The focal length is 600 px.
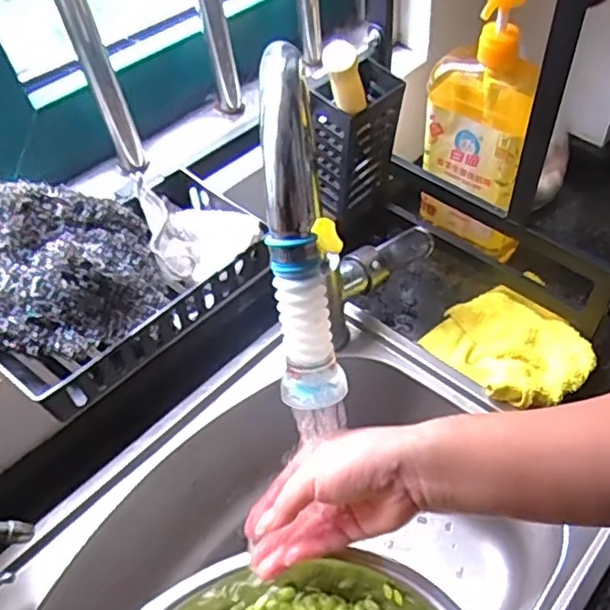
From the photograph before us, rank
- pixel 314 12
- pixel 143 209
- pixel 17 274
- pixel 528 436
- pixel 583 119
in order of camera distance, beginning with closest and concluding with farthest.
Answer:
pixel 528 436, pixel 17 274, pixel 143 209, pixel 314 12, pixel 583 119

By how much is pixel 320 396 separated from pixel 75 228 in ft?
0.578

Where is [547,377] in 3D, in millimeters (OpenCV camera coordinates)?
(241, 71, 566)

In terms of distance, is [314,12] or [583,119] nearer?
[314,12]

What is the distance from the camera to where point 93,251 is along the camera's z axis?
15.18 inches

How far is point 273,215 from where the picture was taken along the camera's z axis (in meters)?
0.340

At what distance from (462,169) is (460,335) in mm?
169

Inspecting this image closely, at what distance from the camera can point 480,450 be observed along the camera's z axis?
336 mm

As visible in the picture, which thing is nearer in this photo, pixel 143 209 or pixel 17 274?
pixel 17 274

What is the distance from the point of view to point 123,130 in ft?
1.762

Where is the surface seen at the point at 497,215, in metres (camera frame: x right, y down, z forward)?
(0.189, -0.086, 0.580)

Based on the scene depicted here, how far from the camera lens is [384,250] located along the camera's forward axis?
61.8cm

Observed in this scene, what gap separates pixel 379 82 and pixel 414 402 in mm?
298

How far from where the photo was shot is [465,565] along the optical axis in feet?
2.084

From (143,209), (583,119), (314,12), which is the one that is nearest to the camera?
(143,209)

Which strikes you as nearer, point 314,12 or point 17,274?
point 17,274

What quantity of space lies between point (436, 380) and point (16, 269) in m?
0.376

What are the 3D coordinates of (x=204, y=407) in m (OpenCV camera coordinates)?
(-0.094, 0.101, 0.601)

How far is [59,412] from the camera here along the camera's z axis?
1.188ft

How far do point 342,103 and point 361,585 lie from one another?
1.196 ft

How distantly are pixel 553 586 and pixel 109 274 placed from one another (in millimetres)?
407

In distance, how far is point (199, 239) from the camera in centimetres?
44.4

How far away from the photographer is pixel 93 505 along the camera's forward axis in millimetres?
548
